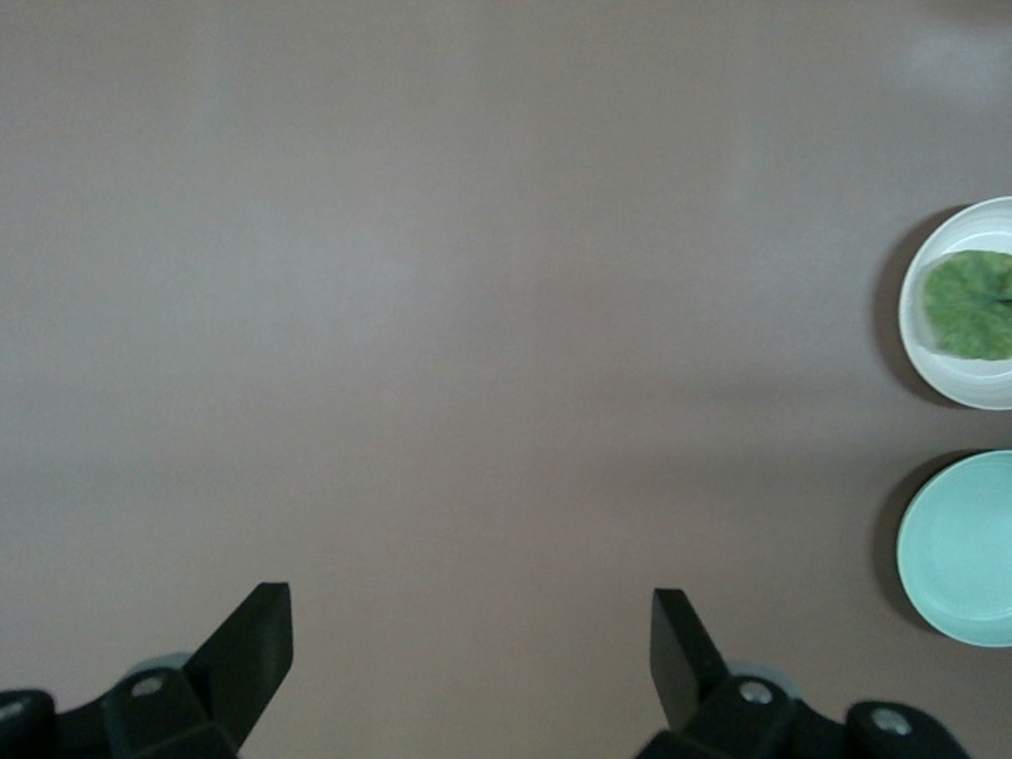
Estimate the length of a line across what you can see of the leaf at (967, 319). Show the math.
Actual size ≈ 10.1 cm
Edges: (967, 250), (967, 358)
Size in pixels = 358 − 250 = 108 px
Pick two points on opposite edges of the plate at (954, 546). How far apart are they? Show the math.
Actual size ≈ 17.2 cm
Edges: (954, 465), (954, 638)
Size in pixels = 638 − 465 = 173 px
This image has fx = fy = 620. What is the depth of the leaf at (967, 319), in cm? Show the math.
Depth = focal length × actual size ÷ size in pixels = 620 × 10.1 ÷ 108 = 58.0 cm
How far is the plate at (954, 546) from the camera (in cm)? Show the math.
Depth = focal length × actual size ÷ size in pixels = 620 × 17.2 ÷ 173 = 61.6 cm
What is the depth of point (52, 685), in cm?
64.8
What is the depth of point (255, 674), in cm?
12.9
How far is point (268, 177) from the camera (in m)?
0.59
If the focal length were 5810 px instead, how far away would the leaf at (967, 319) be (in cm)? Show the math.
Depth = focal length × actual size ÷ size in pixels = 5810 × 10.1 ÷ 108 = 543.3 cm
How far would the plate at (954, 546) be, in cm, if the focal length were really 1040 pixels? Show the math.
Depth = focal length × actual size ÷ size in pixels = 1040 × 17.2 ÷ 173 = 103.4 cm
